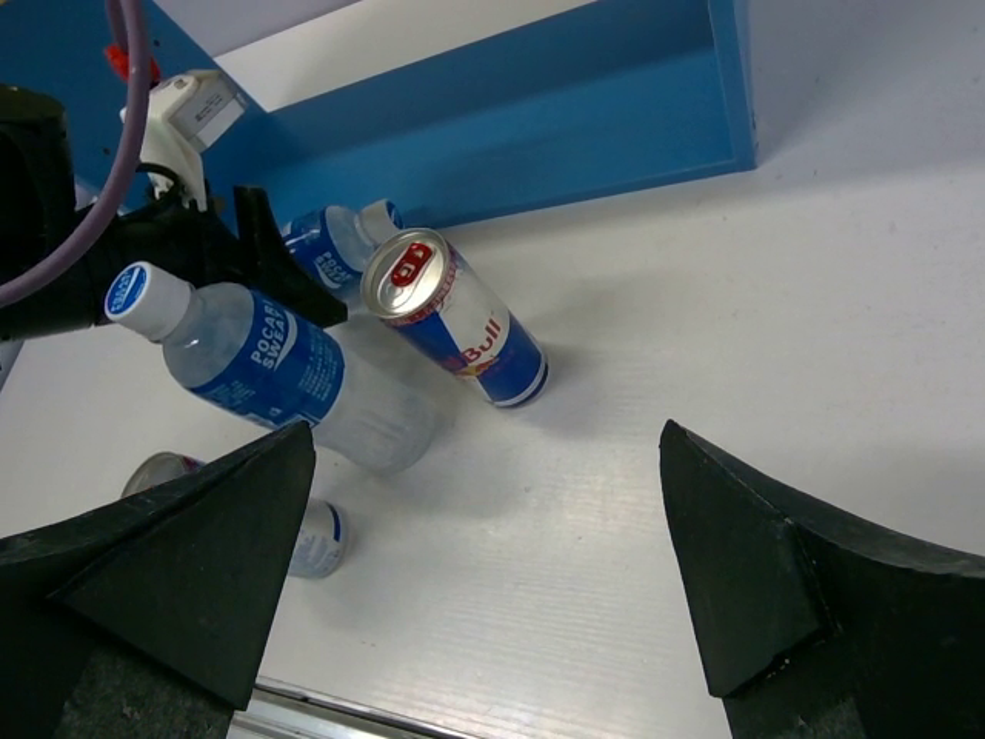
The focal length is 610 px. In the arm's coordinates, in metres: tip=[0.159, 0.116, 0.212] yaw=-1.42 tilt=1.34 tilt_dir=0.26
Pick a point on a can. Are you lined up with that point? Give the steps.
Can: at (422, 288)
Where the gripper would land, going straight down: (668, 552)
Error right in the picture: about -0.078 m
Error up in the picture: about 0.111 m
Picture right, in the arm's axes = (cos(yaw), sin(yaw)) = (cos(-1.42), sin(-1.42)) = (0.150, -0.989)
Picture up, in the arm's axes = (-sin(yaw), cos(yaw)) = (0.989, 0.150)
Move = error right * picture right + error up * picture up = -0.078 * (0.150, -0.989) + 0.111 * (0.989, 0.150) = (0.098, 0.094) m
Goal = tip + move = (0.159, 0.116) + (0.098, 0.094) = (0.257, 0.210) m
Length of the move = sqrt(0.098^2 + 0.094^2) = 0.136 m
Lined up (within 0.02 m)? 0.136 >= 0.02, so no
